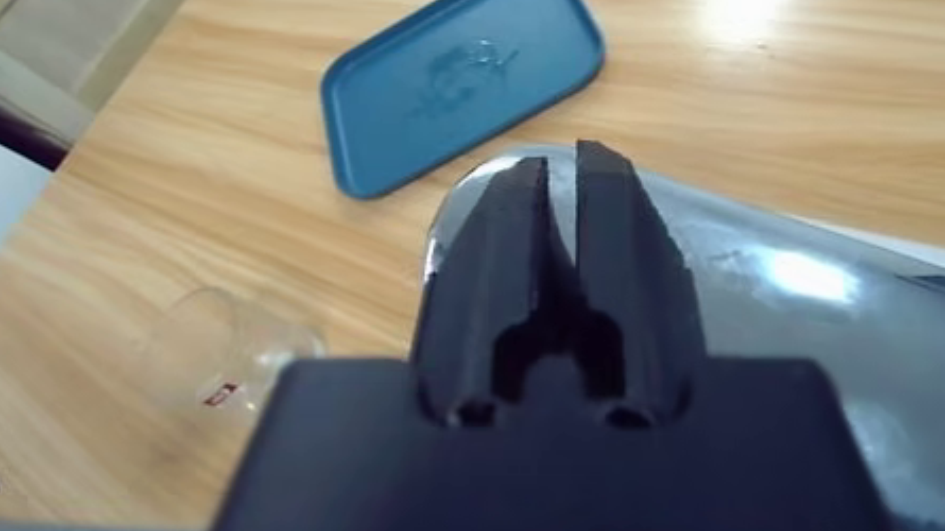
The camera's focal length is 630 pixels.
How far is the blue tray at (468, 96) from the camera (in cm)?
51.3
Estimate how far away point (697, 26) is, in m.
0.453
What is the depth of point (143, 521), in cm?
42.6
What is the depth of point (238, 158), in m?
0.570
